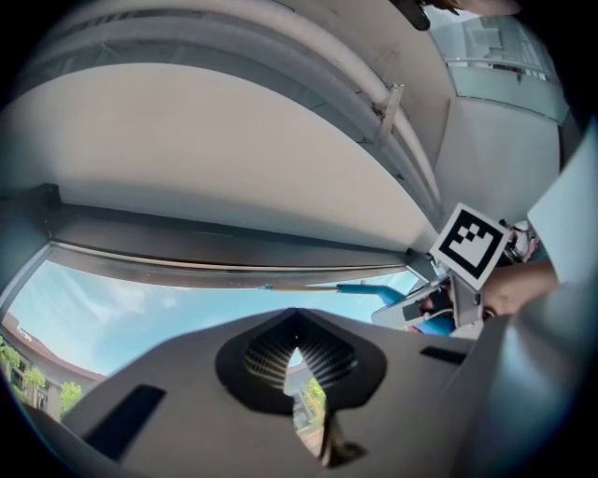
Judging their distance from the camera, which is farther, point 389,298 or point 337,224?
point 337,224

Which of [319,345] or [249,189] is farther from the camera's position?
[249,189]

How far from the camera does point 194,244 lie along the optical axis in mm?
250

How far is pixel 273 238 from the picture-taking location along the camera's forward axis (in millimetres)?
351

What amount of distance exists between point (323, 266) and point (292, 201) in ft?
0.725

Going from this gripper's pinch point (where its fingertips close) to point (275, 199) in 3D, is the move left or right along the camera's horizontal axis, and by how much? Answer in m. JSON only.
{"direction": "left", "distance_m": 0.055}

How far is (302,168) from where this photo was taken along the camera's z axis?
11.56 inches

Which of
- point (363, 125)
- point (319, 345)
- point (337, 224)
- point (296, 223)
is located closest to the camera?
point (319, 345)

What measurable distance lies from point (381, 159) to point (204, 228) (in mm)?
948

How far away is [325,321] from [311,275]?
33.9 cm

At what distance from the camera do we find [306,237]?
40.8cm

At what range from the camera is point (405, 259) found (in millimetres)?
865

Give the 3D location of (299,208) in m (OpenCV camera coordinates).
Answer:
(0.009, -0.079, 0.347)

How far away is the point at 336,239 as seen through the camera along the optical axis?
47.0 centimetres

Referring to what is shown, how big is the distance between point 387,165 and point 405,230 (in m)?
0.428

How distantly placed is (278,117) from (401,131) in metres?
0.916

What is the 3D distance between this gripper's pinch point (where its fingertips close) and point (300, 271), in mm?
279

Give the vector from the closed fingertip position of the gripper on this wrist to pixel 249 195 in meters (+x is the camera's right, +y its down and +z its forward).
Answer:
(-0.106, -0.148, 0.171)

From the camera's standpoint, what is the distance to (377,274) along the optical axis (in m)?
0.678

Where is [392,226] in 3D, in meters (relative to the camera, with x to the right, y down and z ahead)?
(0.463, -0.067, 0.595)

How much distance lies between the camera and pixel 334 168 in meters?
0.324

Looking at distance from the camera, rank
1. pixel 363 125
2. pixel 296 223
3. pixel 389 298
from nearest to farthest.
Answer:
pixel 389 298 < pixel 296 223 < pixel 363 125

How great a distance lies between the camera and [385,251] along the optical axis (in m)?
0.695

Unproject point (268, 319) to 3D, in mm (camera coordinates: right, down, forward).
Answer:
(-18, 54, 87)

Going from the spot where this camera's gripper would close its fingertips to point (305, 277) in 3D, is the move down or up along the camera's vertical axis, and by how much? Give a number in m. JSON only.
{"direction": "down", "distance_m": 0.058}

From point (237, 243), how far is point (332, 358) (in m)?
0.284
